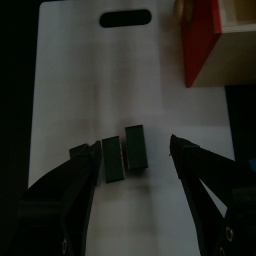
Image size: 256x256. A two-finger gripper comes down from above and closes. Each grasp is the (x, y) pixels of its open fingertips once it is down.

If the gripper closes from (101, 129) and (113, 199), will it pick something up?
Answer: Yes

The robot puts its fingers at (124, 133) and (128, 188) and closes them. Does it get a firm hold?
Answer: No

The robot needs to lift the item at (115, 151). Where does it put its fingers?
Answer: [[112, 134], [115, 189]]

